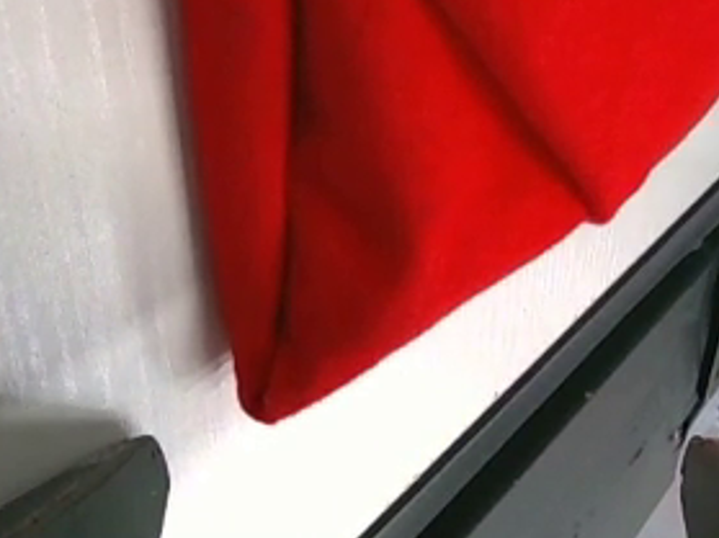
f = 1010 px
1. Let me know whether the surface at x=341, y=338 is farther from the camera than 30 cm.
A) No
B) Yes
A)
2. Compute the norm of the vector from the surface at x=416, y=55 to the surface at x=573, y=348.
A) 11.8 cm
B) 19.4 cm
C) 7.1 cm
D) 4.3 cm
B)
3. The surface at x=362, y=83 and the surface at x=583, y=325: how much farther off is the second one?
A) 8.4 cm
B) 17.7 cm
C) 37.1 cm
B)
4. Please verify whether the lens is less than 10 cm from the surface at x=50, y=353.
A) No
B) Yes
A)
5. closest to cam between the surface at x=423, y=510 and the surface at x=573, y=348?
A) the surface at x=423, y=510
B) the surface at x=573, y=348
A)
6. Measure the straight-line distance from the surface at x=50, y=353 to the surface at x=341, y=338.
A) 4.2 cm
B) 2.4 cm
A)
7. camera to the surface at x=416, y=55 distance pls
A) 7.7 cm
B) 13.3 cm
B)
